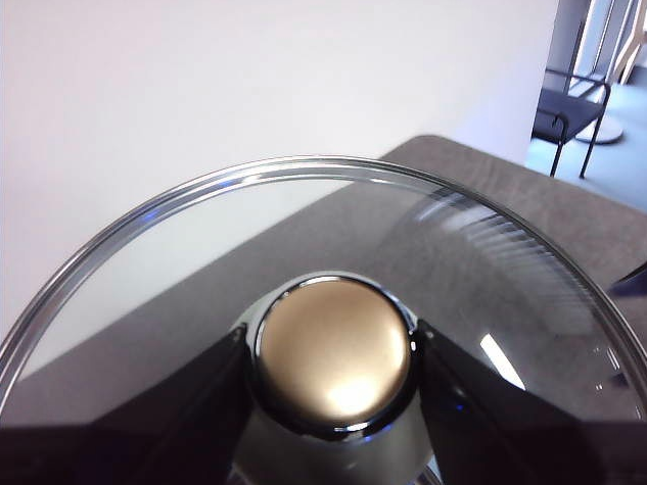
depth from camera for the lid at (x=201, y=263)
68.5 cm.
Which is the more distant of the surface at (x=415, y=425) and the surface at (x=100, y=354)?
The surface at (x=100, y=354).
The surface at (x=242, y=258) is how far from the camera?
67.2 cm.
Which is closer to where the photo was taken from, the surface at (x=510, y=189) or the surface at (x=197, y=96)?
The surface at (x=197, y=96).
Tell me how far into the scene the surface at (x=565, y=171) sits, measured from the camera.
234.7 cm.
Estimate depth: the surface at (x=84, y=188).
64.5 cm.
Roughly how far is the surface at (x=242, y=258) from the lid at (x=201, y=263) in the actual scene?
6.4 cm.
